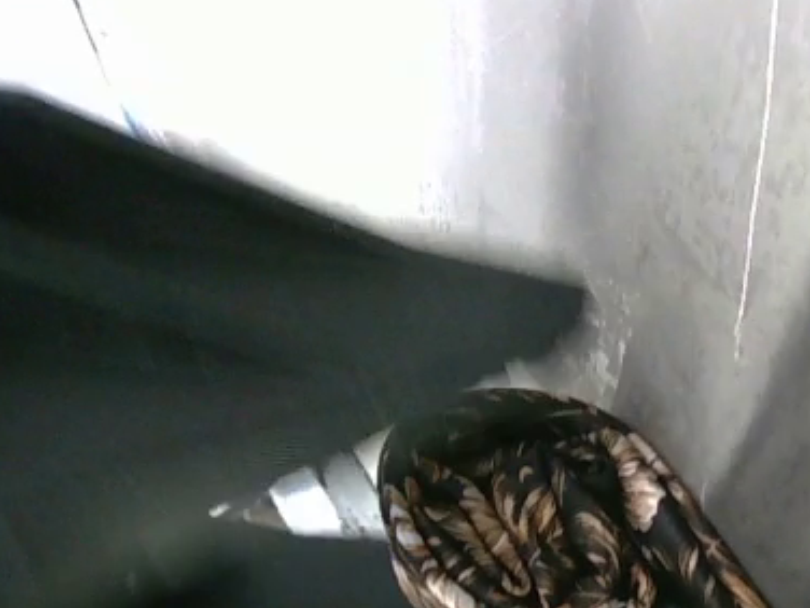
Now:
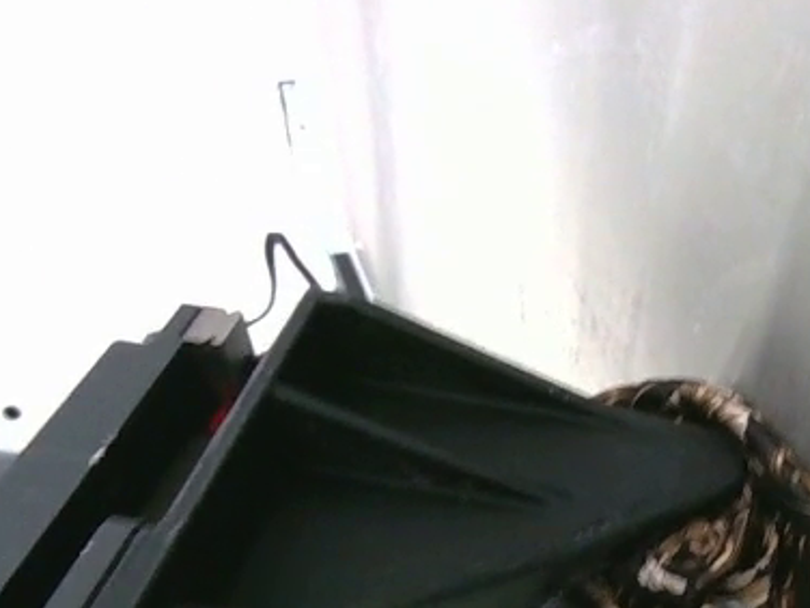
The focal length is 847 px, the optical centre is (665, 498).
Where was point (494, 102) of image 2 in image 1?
[286, 13]
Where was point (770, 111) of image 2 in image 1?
[582, 44]
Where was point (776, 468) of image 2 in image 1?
moved
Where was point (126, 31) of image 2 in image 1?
out of view
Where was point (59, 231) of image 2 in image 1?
out of view
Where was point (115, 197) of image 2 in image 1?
out of view
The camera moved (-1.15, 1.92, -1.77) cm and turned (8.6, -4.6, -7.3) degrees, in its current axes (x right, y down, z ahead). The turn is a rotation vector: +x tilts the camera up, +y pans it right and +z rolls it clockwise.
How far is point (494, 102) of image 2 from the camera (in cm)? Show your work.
Match in image 1: (286, 13)
Lens distortion: small
Corrected for the turn = (286, 13) rotated by (-8.6, 4.6, 7.3) degrees = (438, 145)
Parallax in x = 438 − 494 = -56 px
Pixels from centre = 438 − 665 = -227 px
Depth = (focal length × move right − pixels from centre × move ahead) / parallax = (847 × (-1.15) − (-227) × (-1.77)) / (-56) = (-974.05 − 401.79) / (-56) = -1375.84 / (-56) = 24.6 cm
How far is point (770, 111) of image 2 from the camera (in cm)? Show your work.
Match in image 1: (582, 44)
Lens distortion: small
Corrected for the turn = (582, 44) rotated by (-8.6, 4.6, 7.3) degrees = (700, 195)
Parallax in y = 195 − 111 = 84 px
Pixels from centre = 195 − 498 = -303 px
Depth = (focal length × move down − pixels from centre × move ahead) / parallax = (847 × 1.92 − (-303) × (-1.77)) / 84 = (1626.24 − 536.31) / 84 = 1089.93 / 84 = 13.0 cm
